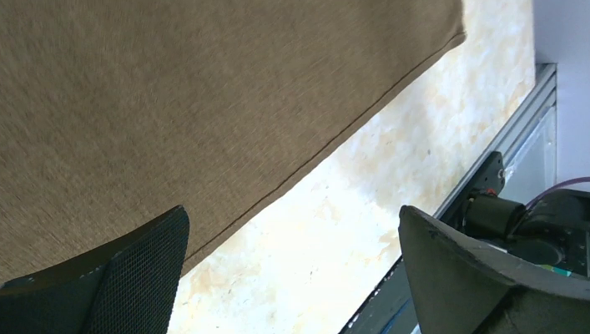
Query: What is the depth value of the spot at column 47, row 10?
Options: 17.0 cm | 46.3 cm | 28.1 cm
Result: 17.0 cm
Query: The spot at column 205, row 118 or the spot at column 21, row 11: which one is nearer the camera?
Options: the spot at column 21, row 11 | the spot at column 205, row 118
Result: the spot at column 21, row 11
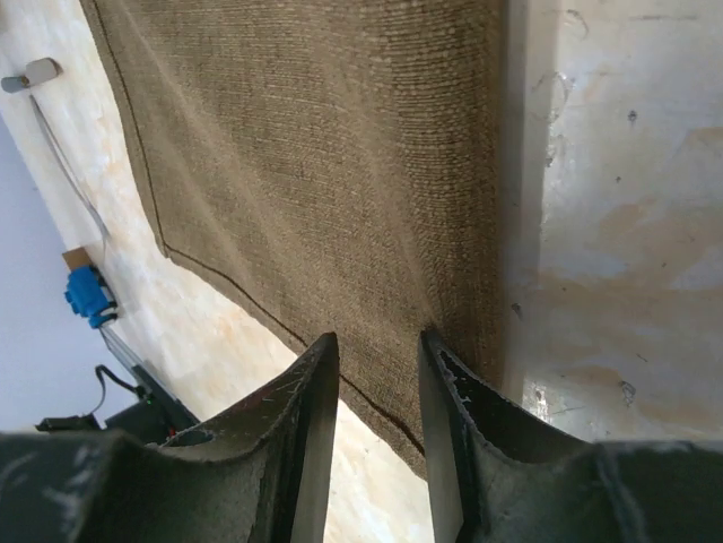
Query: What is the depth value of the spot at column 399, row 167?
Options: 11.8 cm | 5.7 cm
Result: 11.8 cm
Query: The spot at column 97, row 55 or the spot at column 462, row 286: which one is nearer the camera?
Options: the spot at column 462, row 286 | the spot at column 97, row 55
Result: the spot at column 462, row 286
